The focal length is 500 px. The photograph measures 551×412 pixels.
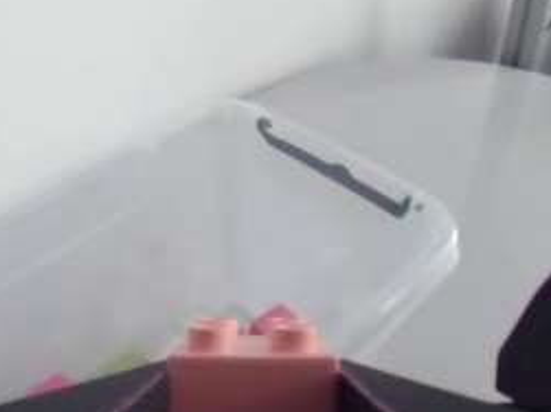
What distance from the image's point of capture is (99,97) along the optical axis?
1.802 feet

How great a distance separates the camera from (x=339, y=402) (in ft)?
0.283

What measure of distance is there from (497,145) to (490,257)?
0.218 metres

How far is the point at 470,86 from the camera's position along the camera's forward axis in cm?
74.5

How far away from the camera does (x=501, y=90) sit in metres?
0.743

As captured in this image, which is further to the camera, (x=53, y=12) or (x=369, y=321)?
(x=53, y=12)

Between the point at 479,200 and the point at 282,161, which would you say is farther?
the point at 479,200

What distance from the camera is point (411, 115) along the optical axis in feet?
2.203

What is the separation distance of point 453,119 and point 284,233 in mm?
427

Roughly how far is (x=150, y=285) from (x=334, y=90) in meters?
0.473

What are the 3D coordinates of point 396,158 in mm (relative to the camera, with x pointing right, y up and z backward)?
(146, 58, -588)

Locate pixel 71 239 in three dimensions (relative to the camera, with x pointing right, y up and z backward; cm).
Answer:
(-12.3, -2.0, -28.1)

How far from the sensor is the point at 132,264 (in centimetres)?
32.6

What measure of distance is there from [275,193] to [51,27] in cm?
32.2

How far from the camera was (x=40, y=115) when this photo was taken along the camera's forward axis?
19.85 inches

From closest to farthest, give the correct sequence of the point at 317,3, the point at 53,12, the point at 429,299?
the point at 429,299
the point at 53,12
the point at 317,3

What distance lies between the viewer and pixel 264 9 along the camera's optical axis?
2.187 feet

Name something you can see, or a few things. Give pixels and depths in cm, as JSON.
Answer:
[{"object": "orange brick", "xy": [253, 384], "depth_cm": 8.7}]
